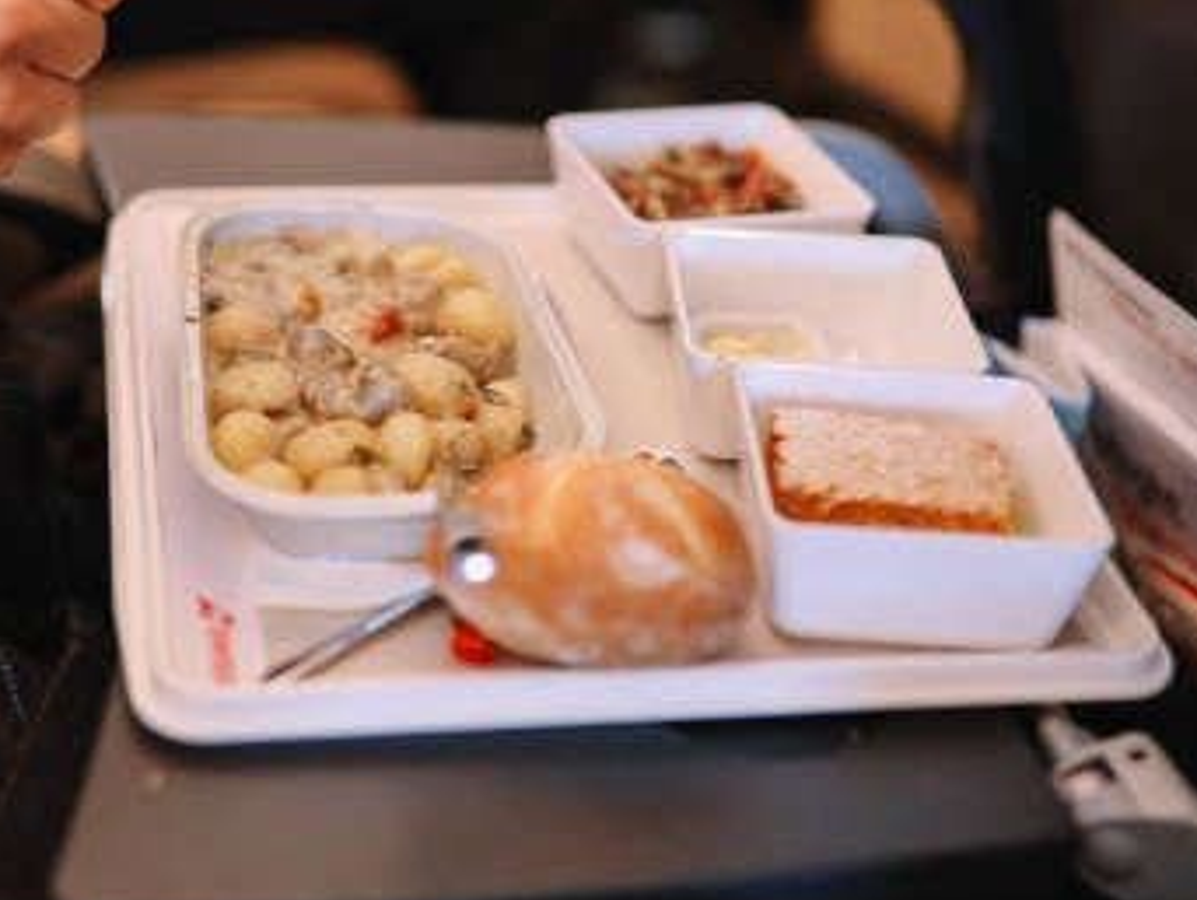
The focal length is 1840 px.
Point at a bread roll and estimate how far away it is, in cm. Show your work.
Position in the image: (603, 562)
Opposite edges: (435, 541), (754, 583)
Size in the image = √((754 − 435)² + (583 − 541)²) = 322 px
True size ≈ 8.2 cm
Depth = focal length × true size ÷ size in the image = 1840 × 8.2 ÷ 322 = 46.9 cm
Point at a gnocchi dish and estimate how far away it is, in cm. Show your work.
Position in the image: (355, 365)
Opposite edges: (204, 323), (530, 411)
Size in the image = √((530 − 204)² + (411 − 323)²) = 338 px
True size ≈ 10.6 cm
Depth = focal length × true size ÷ size in the image = 1840 × 10.6 ÷ 338 = 57.7 cm
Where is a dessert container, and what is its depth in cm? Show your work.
Position in the image: (925, 558)
Opposite edges: (740, 474), (1100, 565)
Size in the image = √((1100 − 740)² + (565 − 474)²) = 371 px
True size ≈ 9.8 cm
Depth = focal length × true size ÷ size in the image = 1840 × 9.8 ÷ 371 = 48.6 cm
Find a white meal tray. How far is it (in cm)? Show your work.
Position in the image: (407, 670)
Opposite edges: (113, 471), (1153, 691)
Size in the image = √((1153 − 113)² + (691 − 471)²) = 1063 px
True size ≈ 28.6 cm
Depth = focal length × true size ÷ size in the image = 1840 × 28.6 ÷ 1063 = 49.5 cm
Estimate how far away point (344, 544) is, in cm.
51.2
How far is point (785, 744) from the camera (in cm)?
47.7
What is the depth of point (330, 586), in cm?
51.2
